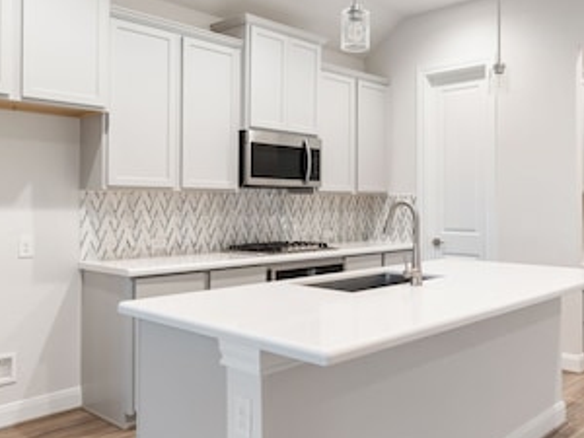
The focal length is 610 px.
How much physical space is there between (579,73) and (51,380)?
404 centimetres

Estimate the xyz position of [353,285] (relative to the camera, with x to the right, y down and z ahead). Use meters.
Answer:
(0.30, 0.31, 2.83)

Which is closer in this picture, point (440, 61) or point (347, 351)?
point (347, 351)

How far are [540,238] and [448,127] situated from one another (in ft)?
4.18

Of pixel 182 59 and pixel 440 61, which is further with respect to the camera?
pixel 440 61

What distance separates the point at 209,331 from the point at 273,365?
206 millimetres

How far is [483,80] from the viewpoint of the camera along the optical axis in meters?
4.81

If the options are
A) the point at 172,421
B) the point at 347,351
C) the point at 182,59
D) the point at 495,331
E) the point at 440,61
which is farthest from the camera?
the point at 440,61

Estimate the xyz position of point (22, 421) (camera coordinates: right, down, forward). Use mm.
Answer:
(-1481, 1132, 3595)

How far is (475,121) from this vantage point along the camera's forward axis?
4.86m

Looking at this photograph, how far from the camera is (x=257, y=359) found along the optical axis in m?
1.66

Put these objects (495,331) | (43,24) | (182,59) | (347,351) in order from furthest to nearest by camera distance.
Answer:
1. (182,59)
2. (43,24)
3. (495,331)
4. (347,351)

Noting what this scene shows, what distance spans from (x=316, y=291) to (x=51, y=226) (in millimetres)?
1985

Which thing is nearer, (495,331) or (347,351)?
(347,351)

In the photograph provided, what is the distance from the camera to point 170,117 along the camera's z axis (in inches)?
153

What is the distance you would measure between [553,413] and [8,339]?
3.01 metres

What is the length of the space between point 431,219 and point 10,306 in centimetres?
325

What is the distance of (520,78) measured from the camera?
4.48 meters

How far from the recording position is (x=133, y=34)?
374 cm

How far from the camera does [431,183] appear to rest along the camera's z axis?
5190mm

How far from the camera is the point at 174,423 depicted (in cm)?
206

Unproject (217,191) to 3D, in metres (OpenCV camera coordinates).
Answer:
(-0.52, -0.20, 4.46)

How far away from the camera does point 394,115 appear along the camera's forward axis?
212 inches
